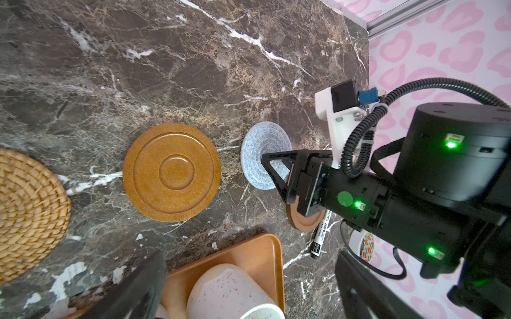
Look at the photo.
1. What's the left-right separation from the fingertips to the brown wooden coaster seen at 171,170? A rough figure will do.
left: 4 inches
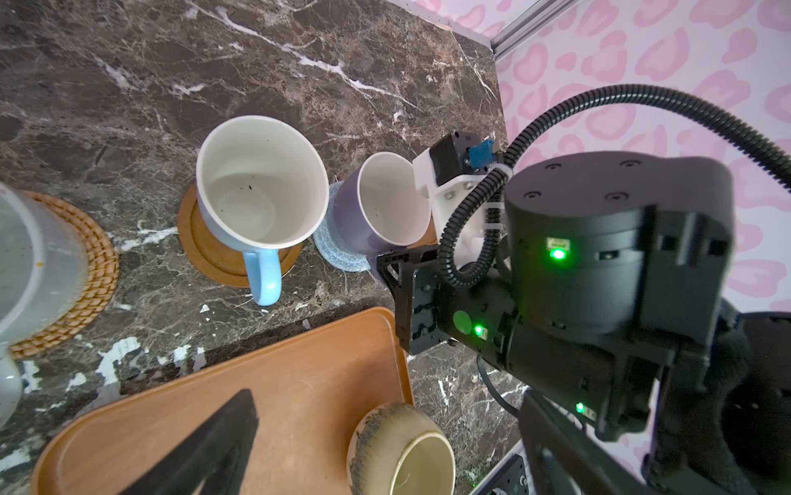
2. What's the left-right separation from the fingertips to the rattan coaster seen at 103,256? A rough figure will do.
left: 8 inches
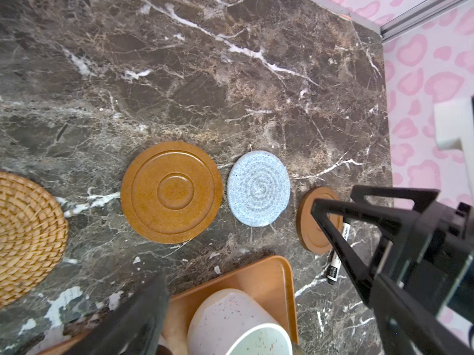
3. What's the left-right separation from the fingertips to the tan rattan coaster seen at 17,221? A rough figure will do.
left: 8 inches
